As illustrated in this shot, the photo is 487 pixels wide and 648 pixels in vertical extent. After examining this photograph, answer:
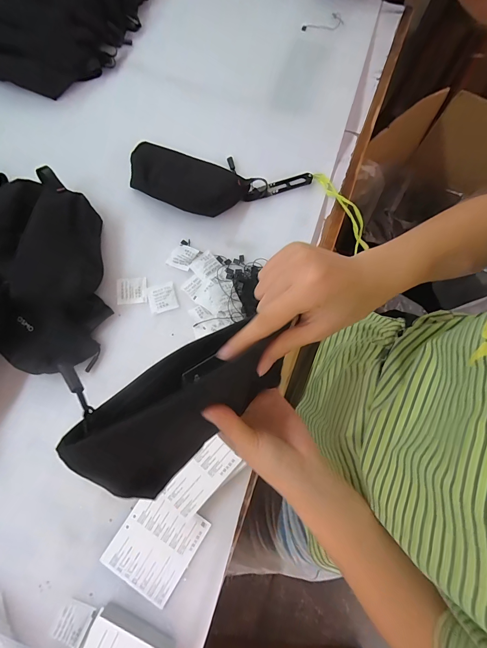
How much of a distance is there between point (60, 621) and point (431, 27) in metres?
1.526

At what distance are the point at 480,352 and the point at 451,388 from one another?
40 mm

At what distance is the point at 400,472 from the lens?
0.272 meters

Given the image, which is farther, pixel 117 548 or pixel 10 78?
pixel 10 78

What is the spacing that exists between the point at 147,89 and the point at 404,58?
3.186ft

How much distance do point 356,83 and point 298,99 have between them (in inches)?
4.12

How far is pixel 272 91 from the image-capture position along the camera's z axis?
0.560 m

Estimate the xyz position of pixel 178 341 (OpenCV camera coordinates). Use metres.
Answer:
(-0.090, 0.025, 0.436)

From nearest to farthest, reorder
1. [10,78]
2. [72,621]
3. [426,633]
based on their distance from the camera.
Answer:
1. [426,633]
2. [72,621]
3. [10,78]

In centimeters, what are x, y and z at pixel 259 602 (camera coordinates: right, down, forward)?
(5.4, 92.9, 104.5)

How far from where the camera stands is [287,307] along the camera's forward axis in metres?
0.225

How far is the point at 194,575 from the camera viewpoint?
0.364 m

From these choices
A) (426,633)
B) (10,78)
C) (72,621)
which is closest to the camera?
(426,633)

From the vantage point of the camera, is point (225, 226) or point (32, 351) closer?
point (32, 351)

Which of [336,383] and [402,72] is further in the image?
[402,72]

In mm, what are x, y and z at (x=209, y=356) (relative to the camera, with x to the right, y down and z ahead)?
(-26, 25, 242)

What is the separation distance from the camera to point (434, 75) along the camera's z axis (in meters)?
1.140

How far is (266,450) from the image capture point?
0.257 m

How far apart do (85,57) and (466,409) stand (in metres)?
0.741

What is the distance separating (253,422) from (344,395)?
0.142 m

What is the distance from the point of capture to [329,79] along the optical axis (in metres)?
0.550

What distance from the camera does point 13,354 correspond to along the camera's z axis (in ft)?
1.337

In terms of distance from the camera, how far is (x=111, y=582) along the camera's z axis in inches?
14.50
